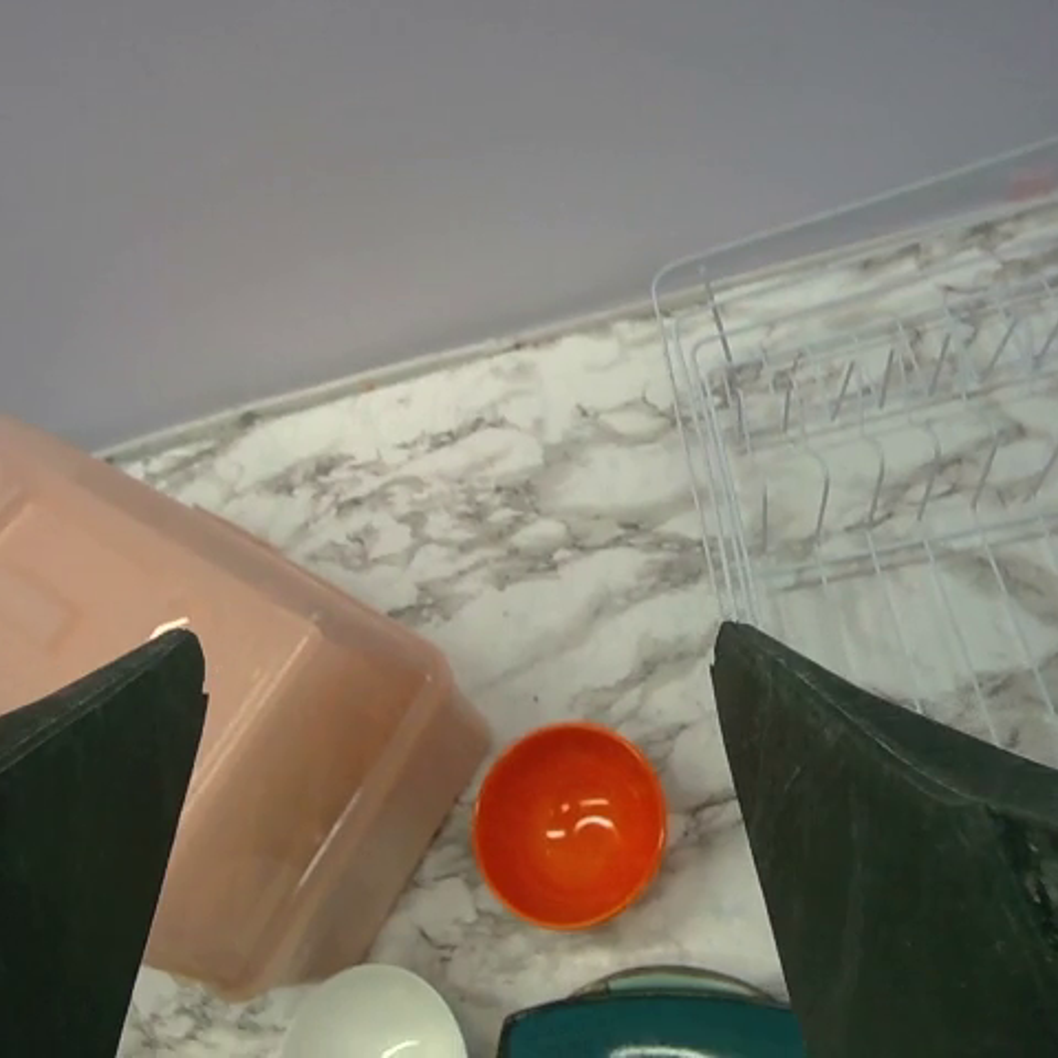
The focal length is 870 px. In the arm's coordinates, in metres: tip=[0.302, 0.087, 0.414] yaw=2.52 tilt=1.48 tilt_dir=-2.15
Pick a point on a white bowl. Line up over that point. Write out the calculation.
White bowl: pixel (375, 1012)
Where the gripper would land: (776, 959)
Error right in the image ≈ -0.222 m
Error up in the image ≈ -0.018 m
Image right, in the arm's axes = (cos(yaw), sin(yaw)) = (cos(2.52), sin(2.52)) = (-0.813, 0.582)
Image up, in the arm's axes = (-sin(yaw), cos(yaw)) = (-0.582, -0.813)
Move = error right × image right + error up × image up = -0.222 × (-0.813, 0.582) + (-0.018) × (-0.582, -0.813) = (0.191, -0.115) m
Target = tip + move = (0.302, 0.087) + (0.191, -0.115) = (0.493, -0.028) m
Length of the move = √(0.191² + (-0.115)²) = 0.223 m
Lined up before moving (within 0.02 m)? 0.223 ≥ 0.02, so no
